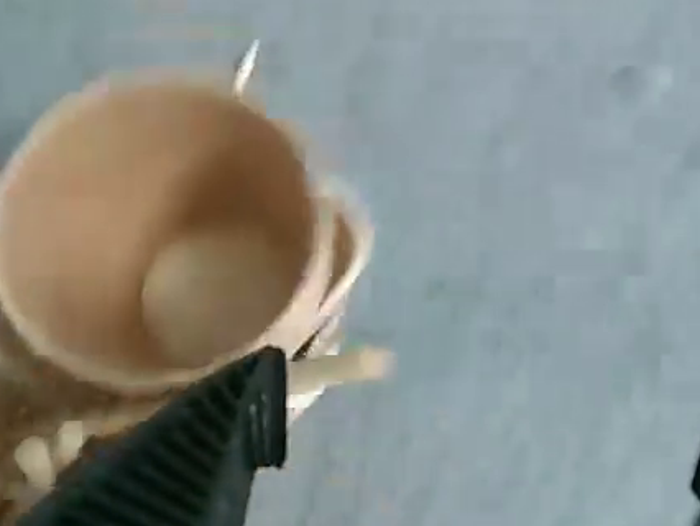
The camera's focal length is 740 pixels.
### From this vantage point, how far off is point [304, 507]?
approx. 31.1 centimeters

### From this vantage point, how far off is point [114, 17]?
approx. 38.4 centimeters

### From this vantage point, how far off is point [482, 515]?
approx. 31.5 centimeters

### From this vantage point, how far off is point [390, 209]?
approx. 35.6 centimeters

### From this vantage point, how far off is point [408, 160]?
approx. 36.6 centimeters

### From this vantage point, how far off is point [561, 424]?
approx. 32.9 centimeters

